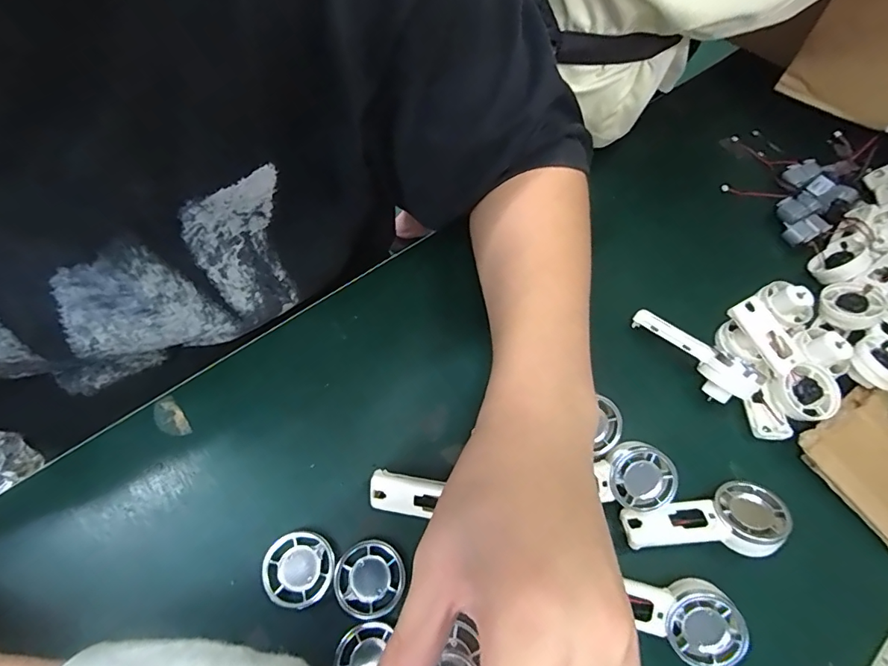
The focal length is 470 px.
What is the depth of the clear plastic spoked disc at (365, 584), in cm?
26.6
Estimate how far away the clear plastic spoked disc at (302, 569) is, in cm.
26.8
